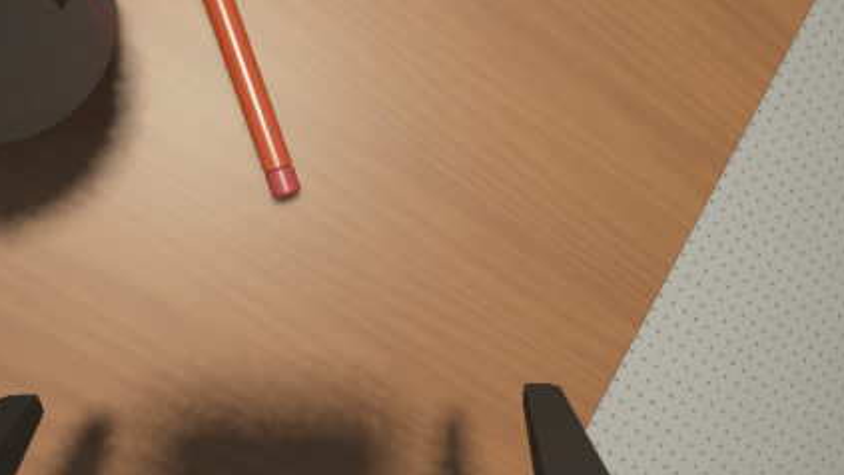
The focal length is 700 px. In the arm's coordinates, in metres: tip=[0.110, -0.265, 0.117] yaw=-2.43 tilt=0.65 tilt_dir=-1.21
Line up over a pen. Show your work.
Pen: at (242, 66)
Where the gripper would land if it went straight down: (261, 333)
Gap right in the picture ~ -0.005 m
Gap up in the picture ~ 0.078 m
Picture right, in the arm's axes = (cos(yaw), sin(yaw)) = (cos(-2.43), sin(-2.43)) = (-0.757, -0.653)
Picture up, in the arm's axes = (-sin(yaw), cos(yaw)) = (0.653, -0.757)
Move = gap right * picture right + gap up * picture up = -0.005 * (-0.757, -0.653) + 0.078 * (0.653, -0.757) = (0.055, -0.056) m
Goal = tip + move = (0.110, -0.265) + (0.055, -0.056) = (0.165, -0.321) m
Length of the move = sqrt(0.055**2 + (-0.056)**2) = 0.078 m
Lined up to begin with (within 0.02 m)? 0.078 >= 0.02, so no
